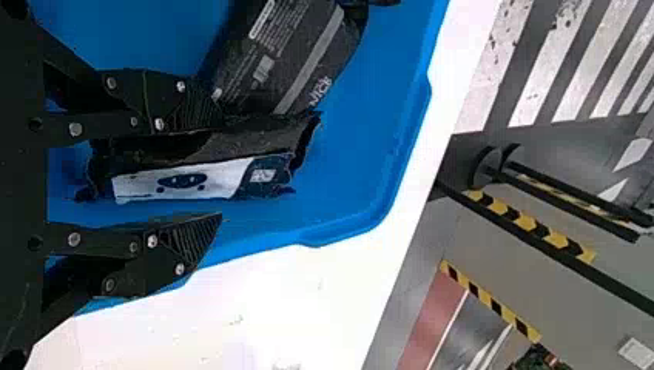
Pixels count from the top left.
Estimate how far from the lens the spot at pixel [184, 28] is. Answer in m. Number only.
0.19
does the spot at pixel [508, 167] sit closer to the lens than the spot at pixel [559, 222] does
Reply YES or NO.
NO
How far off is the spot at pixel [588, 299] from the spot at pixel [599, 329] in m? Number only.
0.16
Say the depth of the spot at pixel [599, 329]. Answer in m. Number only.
1.86
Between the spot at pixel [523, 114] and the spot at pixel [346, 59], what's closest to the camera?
spot at pixel [346, 59]
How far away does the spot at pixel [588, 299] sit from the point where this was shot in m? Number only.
1.88
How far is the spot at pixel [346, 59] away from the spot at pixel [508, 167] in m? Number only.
2.63
